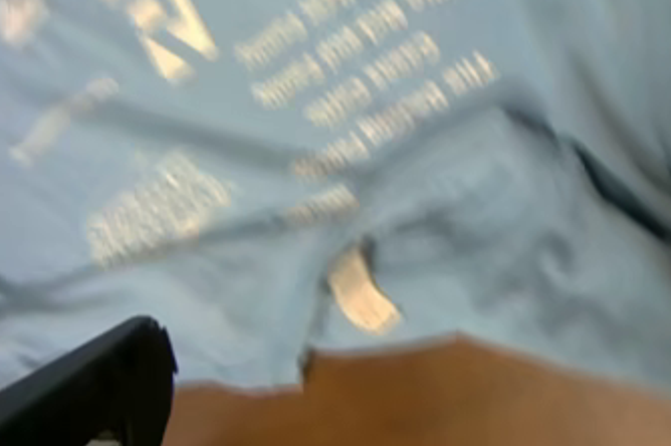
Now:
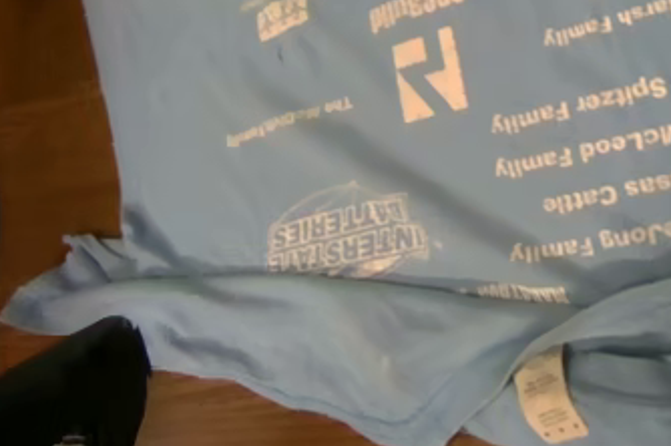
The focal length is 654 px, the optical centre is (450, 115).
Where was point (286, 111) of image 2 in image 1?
[54, 105]
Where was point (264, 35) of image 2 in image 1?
[6, 36]
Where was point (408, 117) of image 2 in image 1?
[165, 73]
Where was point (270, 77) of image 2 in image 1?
[27, 77]
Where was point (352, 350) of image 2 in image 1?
[191, 311]
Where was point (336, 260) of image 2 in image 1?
[151, 232]
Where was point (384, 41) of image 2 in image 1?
[116, 5]
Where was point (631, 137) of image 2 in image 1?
[356, 24]
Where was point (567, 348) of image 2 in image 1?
[368, 240]
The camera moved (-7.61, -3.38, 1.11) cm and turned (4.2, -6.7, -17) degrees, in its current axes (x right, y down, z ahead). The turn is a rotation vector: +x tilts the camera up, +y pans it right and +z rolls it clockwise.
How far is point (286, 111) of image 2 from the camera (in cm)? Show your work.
Match in image 1: (54, 105)
Lens distortion: small
With the camera's turn undone = (54, 105) rotated by (-4.2, 6.7, 17) degrees = (164, 54)
Shift in x = 164 - 286 = -122 px
Pixels from centre = 164 - 450 = -286 px
Depth = (focal length × move right - pixels from centre × move ahead) / shift = (654 × (-7.61) - (-286) × 1.11) / (-122) = (-4976.94 - (-317.46)) / (-122) = -4659.48 / (-122) = 38.2 cm
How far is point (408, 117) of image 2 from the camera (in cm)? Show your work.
Match in image 1: (165, 73)
Lens distortion: small
With the camera's turn undone = (165, 73) rotated by (-4.2, 6.7, 17) degrees = (269, 54)
Shift in x = 269 - 408 = -139 px
Pixels from centre = 269 - 450 = -181 px
Depth = (focal length × move right - pixels from centre × move ahead) / shift = (654 × (-7.61) - (-181) × 1.11) / (-139) = (-4976.94 - (-200.91)) / (-139) = -4776.03 / (-139) = 34.4 cm
